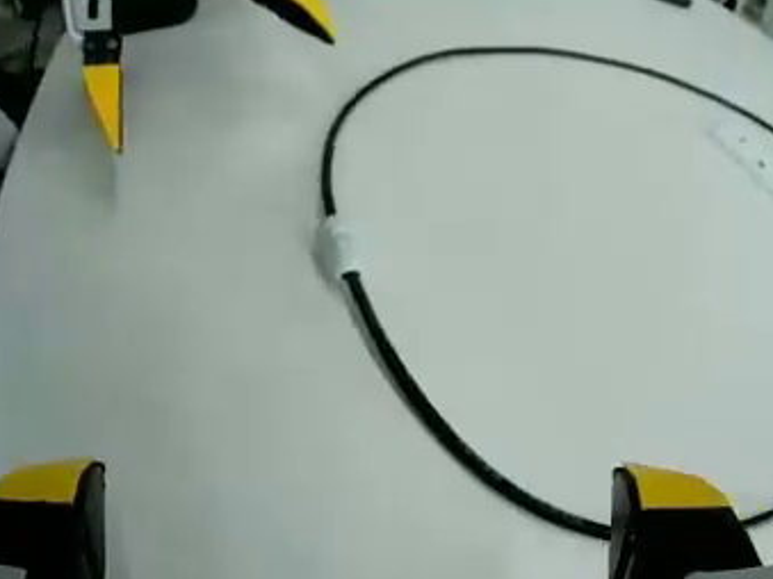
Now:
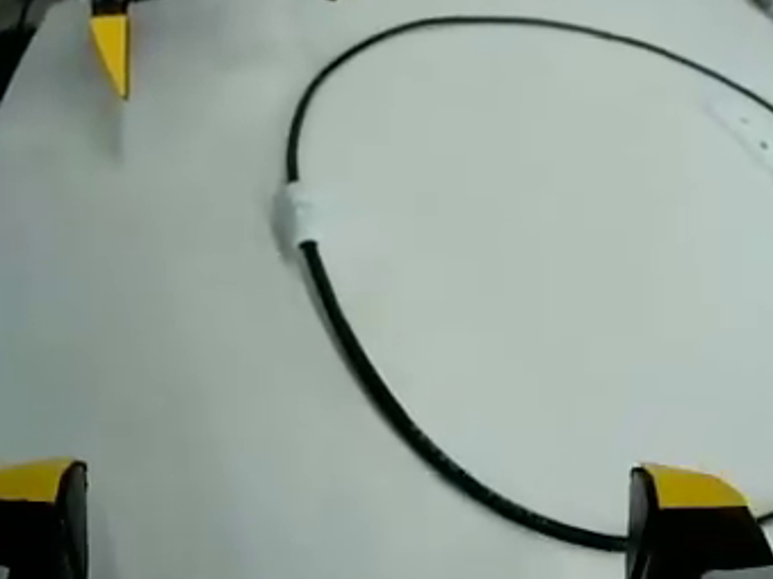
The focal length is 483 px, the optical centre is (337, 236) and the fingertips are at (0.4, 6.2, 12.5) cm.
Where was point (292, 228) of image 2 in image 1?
[334, 259]
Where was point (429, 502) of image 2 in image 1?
[455, 502]
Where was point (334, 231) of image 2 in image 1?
[370, 260]
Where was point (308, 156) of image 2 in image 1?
[342, 188]
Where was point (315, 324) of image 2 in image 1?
[360, 348]
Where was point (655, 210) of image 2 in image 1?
[658, 232]
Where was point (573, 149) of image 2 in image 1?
[579, 176]
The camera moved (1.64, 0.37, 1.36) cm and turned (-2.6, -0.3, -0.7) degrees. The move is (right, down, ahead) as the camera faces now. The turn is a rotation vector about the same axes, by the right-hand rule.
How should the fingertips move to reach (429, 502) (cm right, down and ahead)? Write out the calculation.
Same point in image 1: (455, 502)
Lens distortion: too large to triangulate
Estimated depth: about 14.6 cm
Right of the camera: about 3.2 cm
Down from the camera: about 9.1 cm
From the fingertips = (right, down, depth) - fingertips = (3.2, 9.1, 14.6) - (0.4, 6.2, 12.5) = (2.8, 2.9, 2.1) cm
Between the fingers? no
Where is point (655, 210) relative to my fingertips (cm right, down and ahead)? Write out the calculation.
Same point in image 1: (658, 232)
Lens distortion: too large to triangulate
Estimated depth: about 23.6 cm
Right of the camera: about 18.4 cm
Down from the camera: about -1.5 cm
From the fingertips = (right, down, depth) - fingertips = (18.4, -1.5, 23.6) - (0.4, 6.2, 12.5) = (18.0, -7.7, 11.1) cm
Between the fingers? no
